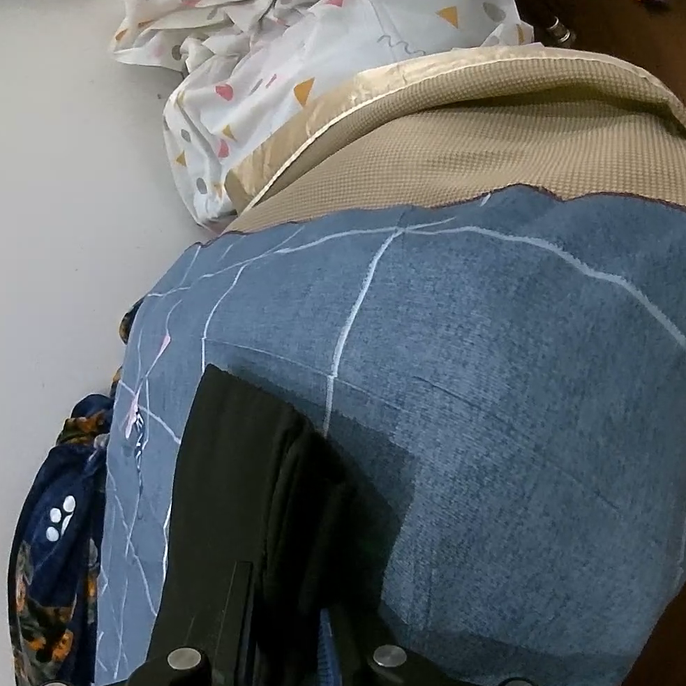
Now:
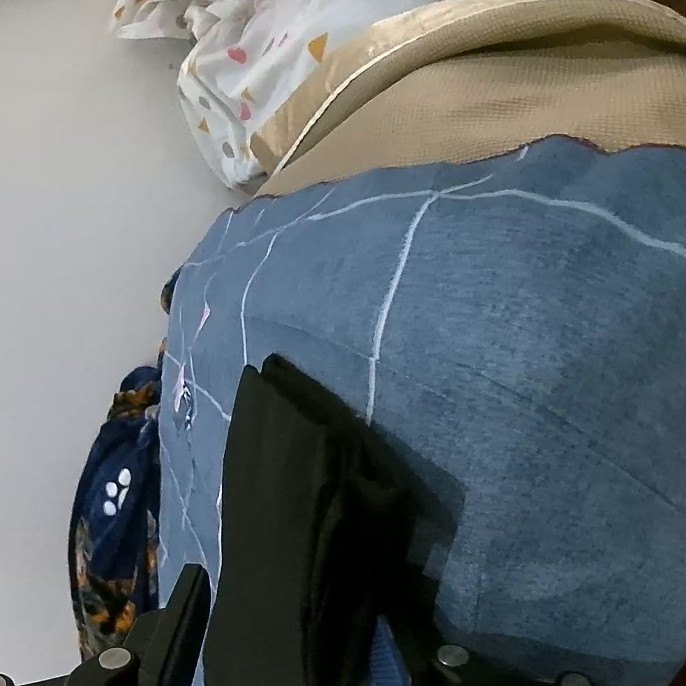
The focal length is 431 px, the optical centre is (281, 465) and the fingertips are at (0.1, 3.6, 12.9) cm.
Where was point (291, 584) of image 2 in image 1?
[244, 588]
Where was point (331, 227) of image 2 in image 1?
[299, 258]
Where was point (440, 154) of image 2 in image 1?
[409, 199]
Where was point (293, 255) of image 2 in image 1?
[260, 283]
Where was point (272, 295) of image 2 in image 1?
[237, 318]
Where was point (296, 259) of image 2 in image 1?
[262, 287]
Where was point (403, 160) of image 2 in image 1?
[373, 203]
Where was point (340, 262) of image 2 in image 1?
[307, 288]
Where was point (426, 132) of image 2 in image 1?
[398, 178]
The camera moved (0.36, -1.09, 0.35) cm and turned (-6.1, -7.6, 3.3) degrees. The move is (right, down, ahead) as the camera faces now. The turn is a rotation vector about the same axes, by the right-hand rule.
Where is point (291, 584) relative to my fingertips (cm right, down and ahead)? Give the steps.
Match in image 1: (244, 588)
Lens distortion: small
Without the rotation = (244, 588) rotated by (6.1, 7.6, -3.3) degrees = (307, 540)
Shift in y = 540 - 584 = -44 px
Pixels from centre = 540 - 465 = 75 px
Depth = (focal length * move down - pixels from centre * move ahead) / shift = (431 * (-1.09) - 75 * 0.35) / (-44) = (-469.79 - 26.25) / (-44) = -496.04 / (-44) = 11.3 cm
Right of the camera = (x - centre x) * depth / focal length = (291 - 281) * 11.3 / 431 = 0.3 cm
Down from the camera = (y - centre y) * depth / focal length = (584 - 465) * 11.3 / 431 = 3.1 cm
From the fingertips = (right, down, depth) - fingertips = (0.3, 3.1, 11.3) - (0.1, 3.6, 12.9) = (0.2, -0.5, -1.6) cm
Is that point where the fingertips would close? yes
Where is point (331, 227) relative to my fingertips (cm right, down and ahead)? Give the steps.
Match in image 1: (299, 258)
Lens distortion: too large to triangulate
Estimated depth ≈ 15.2 cm
Right of the camera ≈ 2.0 cm
Down from the camera ≈ -9.5 cm
From the fingertips = (right, down, depth) - fingertips = (2.0, -9.5, 15.2) - (0.1, 3.6, 12.9) = (1.9, -13.1, 2.3) cm
Is that point where the fingertips would close? no
